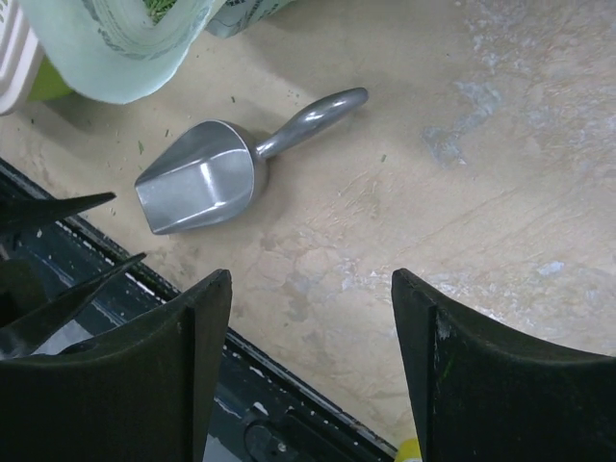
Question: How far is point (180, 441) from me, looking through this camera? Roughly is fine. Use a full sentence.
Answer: The distance between the lens and point (180, 441) is 0.09 m.

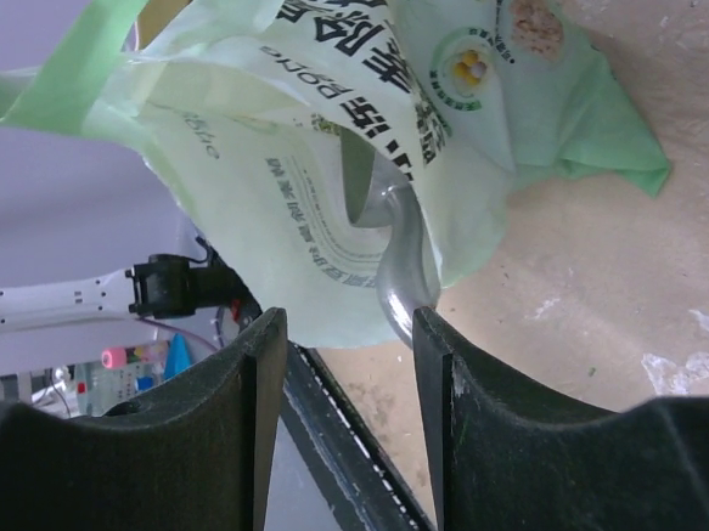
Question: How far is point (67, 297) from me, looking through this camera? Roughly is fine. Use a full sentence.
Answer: The distance between the lens and point (67, 297) is 0.61 m.

